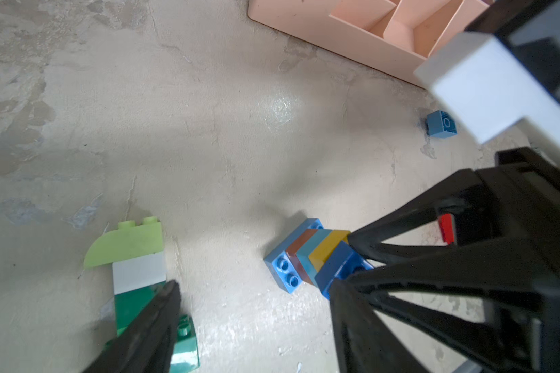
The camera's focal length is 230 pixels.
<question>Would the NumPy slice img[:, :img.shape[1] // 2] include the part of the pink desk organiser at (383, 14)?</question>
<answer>no</answer>
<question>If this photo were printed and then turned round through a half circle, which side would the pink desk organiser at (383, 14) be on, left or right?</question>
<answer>left</answer>
